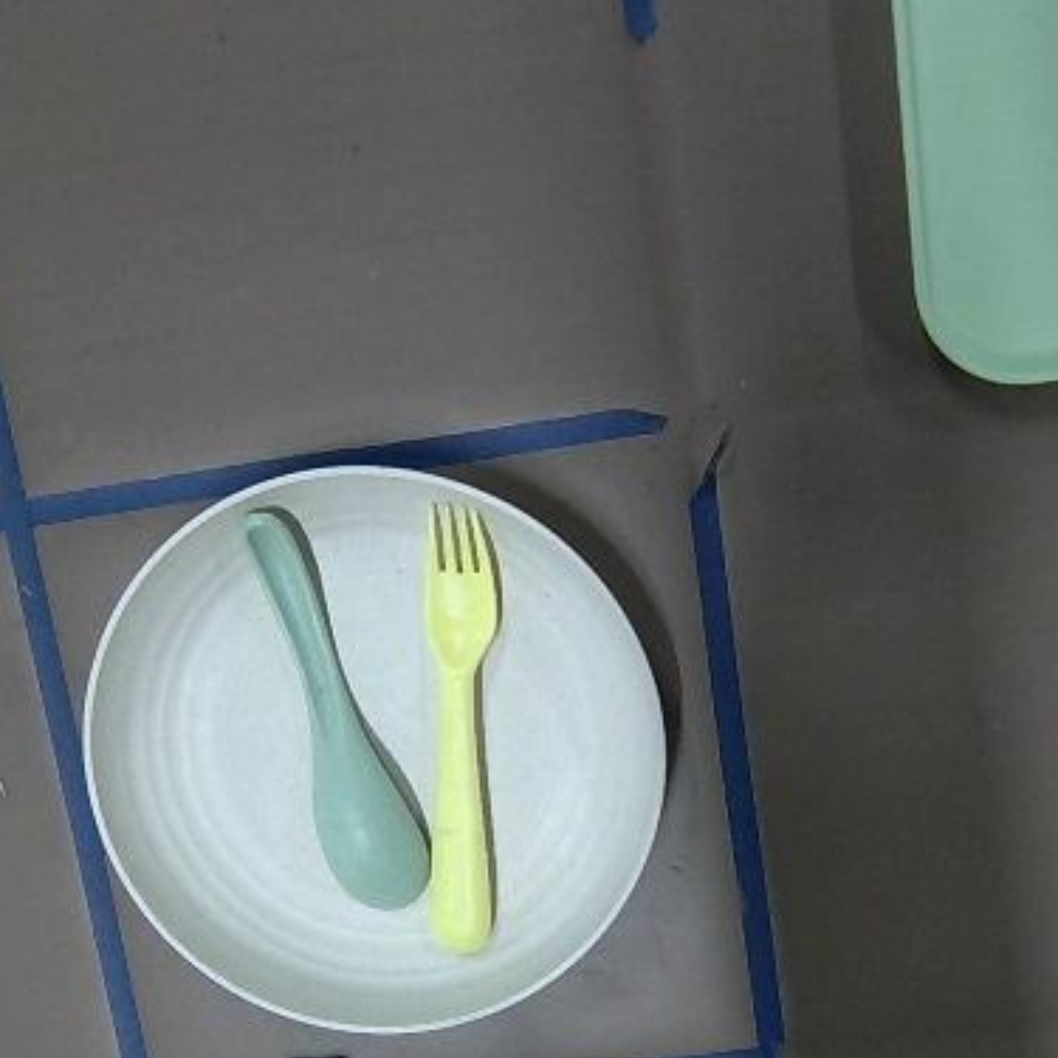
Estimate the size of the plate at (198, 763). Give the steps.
Physical size ~ 20.5 cm
Edge pixels: (86, 750), (664, 750)
Size in the image = 664 - 86 = 578 px
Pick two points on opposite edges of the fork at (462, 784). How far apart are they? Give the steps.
Physical size ~ 16.4 cm
Edge pixels: (462, 509), (462, 952)
Size in the image = 952 - 509 = 443 px
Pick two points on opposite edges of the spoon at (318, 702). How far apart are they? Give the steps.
Physical size ~ 15.4 cm
Edge pixels: (245, 520), (399, 905)
Size in the image = sqrt((399 - 245)**2 + (905 - 520)**2) = 415 px
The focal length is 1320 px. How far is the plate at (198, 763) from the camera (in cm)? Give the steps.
Depth = focal length * physical size / size in the image = 1320 * 20.5 / 578 = 46.8 cm
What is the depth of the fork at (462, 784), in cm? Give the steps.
Depth = focal length * physical size / size in the image = 1320 * 16.4 / 443 = 48.9 cm
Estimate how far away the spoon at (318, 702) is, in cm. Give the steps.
Depth = focal length * physical size / size in the image = 1320 * 15.4 / 415 = 49.0 cm
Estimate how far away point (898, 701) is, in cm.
48.3
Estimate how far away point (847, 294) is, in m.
0.454
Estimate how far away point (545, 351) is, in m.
0.463
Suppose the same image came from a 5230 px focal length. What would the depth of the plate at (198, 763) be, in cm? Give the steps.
Depth = focal length * physical size / size in the image = 5230 * 20.5 / 578 = 185.5 cm
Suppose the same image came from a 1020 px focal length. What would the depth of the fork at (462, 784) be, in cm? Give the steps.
Depth = focal length * physical size / size in the image = 1020 * 16.4 / 443 = 37.8 cm
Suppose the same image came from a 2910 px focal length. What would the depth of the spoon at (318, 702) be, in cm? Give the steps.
Depth = focal length * physical size / size in the image = 2910 * 15.4 / 415 = 108.0 cm
